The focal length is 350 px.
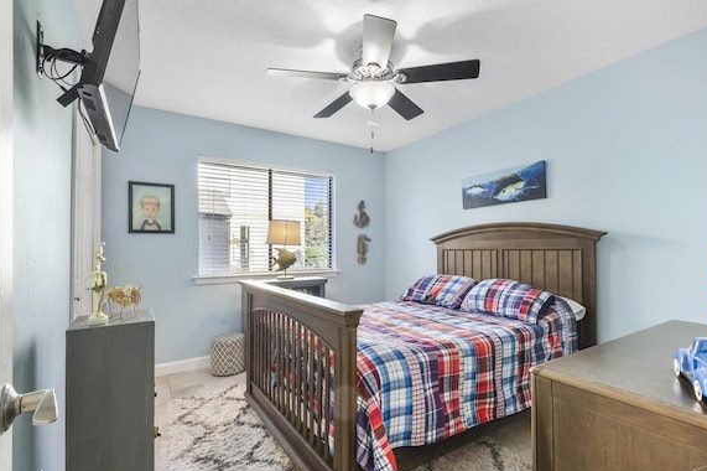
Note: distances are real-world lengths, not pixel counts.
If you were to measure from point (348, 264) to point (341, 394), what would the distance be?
3.00 meters

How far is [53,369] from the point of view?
60.8 inches

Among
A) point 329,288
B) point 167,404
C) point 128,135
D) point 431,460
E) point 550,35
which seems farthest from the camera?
point 329,288

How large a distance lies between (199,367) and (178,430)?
1247 millimetres

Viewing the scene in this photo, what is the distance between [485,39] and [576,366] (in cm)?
207

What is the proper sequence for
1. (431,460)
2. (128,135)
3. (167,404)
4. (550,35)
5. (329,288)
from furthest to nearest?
(329,288) > (128,135) > (167,404) > (550,35) > (431,460)

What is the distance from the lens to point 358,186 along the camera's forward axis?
4666mm

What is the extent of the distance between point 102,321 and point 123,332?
0.33ft

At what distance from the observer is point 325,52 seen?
2.40 metres

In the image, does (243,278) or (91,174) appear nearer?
(91,174)

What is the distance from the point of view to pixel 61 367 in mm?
1679

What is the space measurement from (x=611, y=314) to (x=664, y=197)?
0.88m

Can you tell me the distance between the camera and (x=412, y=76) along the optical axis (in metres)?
2.13

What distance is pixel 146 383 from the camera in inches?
55.1

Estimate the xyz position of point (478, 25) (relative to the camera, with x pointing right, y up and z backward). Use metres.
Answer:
(0.74, 1.24, -2.12)

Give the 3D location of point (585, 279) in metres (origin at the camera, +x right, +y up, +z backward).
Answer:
(1.77, -0.34, -2.66)

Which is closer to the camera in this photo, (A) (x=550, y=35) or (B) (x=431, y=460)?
(B) (x=431, y=460)

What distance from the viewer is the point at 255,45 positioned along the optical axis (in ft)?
7.70

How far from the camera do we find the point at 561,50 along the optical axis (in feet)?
7.86

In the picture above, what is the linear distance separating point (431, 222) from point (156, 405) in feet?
10.3

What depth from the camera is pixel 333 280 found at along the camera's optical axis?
4413 millimetres

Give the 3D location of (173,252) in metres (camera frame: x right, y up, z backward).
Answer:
(-1.73, -0.17, -3.48)
